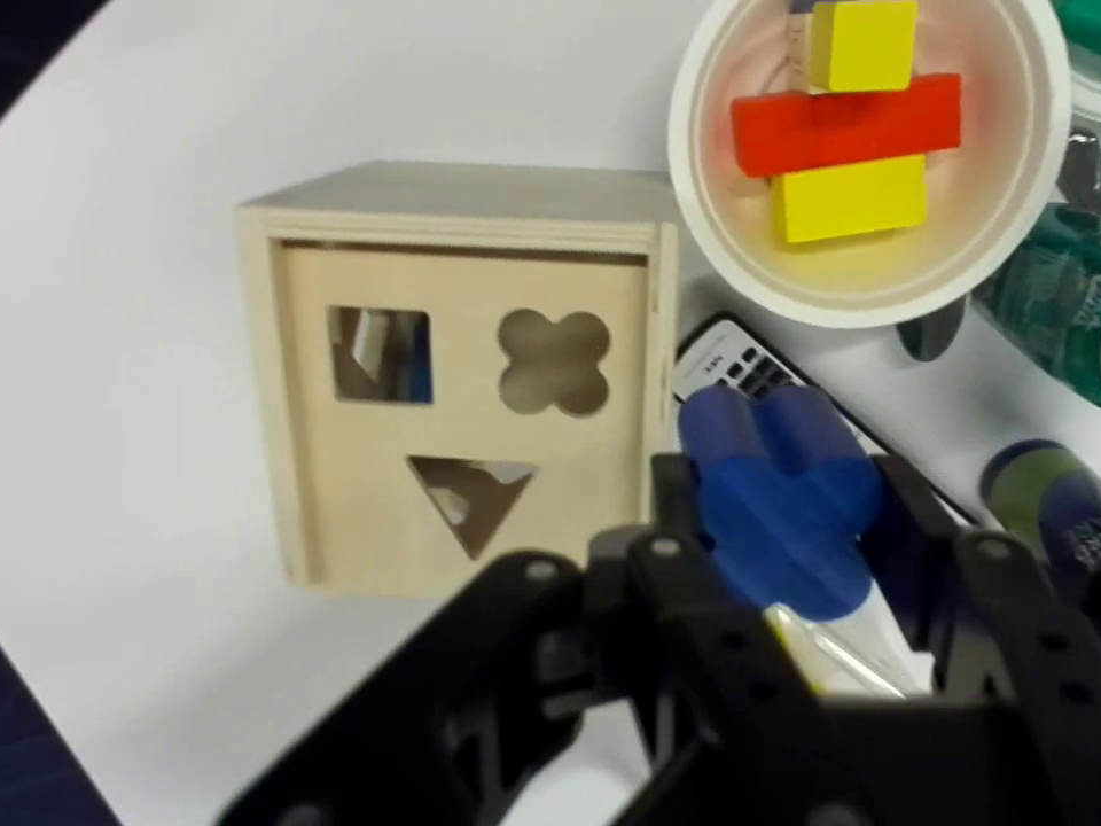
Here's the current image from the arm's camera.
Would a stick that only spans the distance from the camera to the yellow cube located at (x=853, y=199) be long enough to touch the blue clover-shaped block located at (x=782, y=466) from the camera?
yes

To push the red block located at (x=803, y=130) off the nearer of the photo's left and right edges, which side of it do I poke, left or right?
left

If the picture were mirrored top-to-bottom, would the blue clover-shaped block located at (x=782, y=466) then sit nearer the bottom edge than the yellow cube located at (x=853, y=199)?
no

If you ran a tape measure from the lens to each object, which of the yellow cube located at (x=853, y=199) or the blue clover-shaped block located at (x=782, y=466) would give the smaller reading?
the blue clover-shaped block

